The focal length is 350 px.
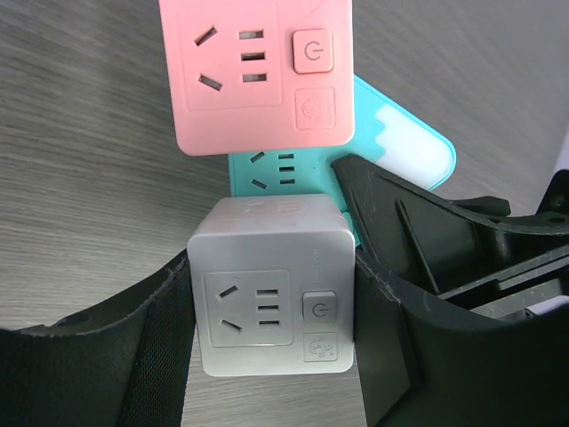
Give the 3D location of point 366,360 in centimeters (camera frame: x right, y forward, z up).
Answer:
(2.8, 11.8, -4.9)

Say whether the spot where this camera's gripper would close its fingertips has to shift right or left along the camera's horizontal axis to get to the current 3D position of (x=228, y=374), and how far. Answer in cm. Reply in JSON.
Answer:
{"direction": "left", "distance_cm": 1.8}

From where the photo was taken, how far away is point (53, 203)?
0.187 m

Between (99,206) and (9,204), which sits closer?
(9,204)

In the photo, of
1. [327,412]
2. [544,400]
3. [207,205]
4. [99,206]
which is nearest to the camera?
[544,400]

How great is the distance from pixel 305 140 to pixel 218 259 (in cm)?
5.4

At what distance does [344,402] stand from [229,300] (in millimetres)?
319

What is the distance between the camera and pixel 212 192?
23.9 cm

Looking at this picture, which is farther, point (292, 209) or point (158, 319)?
point (292, 209)

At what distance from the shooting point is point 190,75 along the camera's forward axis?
0.408 ft

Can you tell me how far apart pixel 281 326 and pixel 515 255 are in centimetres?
12.1

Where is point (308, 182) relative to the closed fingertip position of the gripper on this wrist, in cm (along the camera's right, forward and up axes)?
(1.4, 2.2, 3.4)

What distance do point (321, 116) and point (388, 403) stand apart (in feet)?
0.312

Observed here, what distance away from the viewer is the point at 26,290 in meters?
0.188

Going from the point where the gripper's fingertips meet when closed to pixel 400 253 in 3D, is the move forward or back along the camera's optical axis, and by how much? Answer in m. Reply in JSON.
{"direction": "forward", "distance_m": 0.024}

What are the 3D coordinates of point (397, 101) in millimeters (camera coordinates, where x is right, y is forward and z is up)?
(107, 330, 108)

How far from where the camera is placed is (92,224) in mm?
200

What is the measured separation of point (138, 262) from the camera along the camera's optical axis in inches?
8.67

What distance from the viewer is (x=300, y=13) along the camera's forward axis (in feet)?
0.391

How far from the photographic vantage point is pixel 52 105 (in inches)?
7.02

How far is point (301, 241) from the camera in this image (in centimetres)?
12.0

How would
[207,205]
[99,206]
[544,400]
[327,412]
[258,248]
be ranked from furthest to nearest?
[327,412] > [207,205] > [99,206] > [258,248] > [544,400]

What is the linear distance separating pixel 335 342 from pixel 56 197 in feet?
0.540

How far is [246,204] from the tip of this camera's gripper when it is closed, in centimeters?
2.7

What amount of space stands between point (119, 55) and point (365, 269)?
17.5 cm

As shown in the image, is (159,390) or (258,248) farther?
(258,248)

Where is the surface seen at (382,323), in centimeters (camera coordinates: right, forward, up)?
(2.8, 10.1, -3.1)
